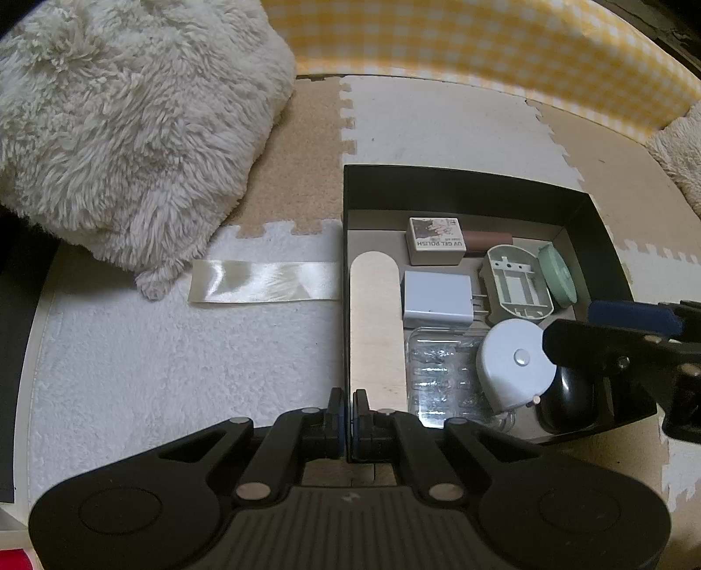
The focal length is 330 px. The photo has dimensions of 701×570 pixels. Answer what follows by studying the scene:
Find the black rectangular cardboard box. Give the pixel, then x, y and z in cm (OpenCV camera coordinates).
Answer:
(460,184), at (7.8, -9.4, 20.5)

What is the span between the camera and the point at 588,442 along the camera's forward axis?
0.610 ft

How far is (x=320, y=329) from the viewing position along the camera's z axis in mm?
222

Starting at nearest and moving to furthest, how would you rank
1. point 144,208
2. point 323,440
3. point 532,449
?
1. point 532,449
2. point 323,440
3. point 144,208

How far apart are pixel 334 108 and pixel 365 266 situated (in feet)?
0.793

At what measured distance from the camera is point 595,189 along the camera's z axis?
11.66 inches

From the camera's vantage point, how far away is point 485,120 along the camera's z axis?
1.094ft

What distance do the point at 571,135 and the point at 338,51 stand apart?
0.358 metres

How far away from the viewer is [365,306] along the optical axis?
0.211m

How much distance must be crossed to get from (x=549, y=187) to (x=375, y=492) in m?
0.238

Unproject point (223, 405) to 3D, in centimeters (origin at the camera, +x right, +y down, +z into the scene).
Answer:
(-8.3, 5.7, 20.0)

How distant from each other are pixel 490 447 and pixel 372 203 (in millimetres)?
189

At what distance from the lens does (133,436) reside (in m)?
0.186

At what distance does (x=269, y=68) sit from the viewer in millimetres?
229

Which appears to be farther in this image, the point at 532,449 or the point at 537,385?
the point at 537,385

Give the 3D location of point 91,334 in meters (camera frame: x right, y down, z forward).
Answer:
(-0.218, 0.013, 0.214)

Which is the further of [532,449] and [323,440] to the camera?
[323,440]

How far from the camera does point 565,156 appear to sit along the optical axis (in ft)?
1.037
